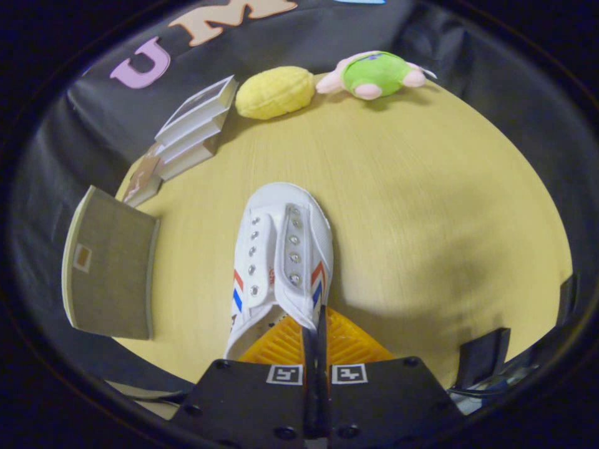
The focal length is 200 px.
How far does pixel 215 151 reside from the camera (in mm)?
373

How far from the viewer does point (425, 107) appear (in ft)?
0.782

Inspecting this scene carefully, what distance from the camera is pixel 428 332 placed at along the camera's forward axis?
4.97 inches

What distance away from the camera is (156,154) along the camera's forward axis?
1.130ft

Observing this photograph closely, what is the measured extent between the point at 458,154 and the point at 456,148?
0.49 inches

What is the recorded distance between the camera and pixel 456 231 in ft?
0.508

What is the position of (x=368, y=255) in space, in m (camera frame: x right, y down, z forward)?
(0.063, 0.032, 0.178)

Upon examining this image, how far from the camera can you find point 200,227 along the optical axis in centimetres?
28.2

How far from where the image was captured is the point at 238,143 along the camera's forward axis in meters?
0.354

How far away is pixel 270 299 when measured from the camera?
0.446ft

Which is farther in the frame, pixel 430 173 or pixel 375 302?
pixel 430 173

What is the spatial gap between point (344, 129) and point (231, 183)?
0.642 ft

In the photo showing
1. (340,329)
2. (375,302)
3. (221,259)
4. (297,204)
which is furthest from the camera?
(221,259)

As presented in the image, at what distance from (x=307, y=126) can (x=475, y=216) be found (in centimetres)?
28.2

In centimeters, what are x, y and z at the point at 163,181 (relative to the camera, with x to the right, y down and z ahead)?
(-34.0, -12.6, 41.7)

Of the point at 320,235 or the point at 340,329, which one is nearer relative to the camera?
the point at 340,329

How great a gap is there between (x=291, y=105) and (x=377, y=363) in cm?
40.2

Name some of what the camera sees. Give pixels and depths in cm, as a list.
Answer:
- table (431,206): 17.5 cm
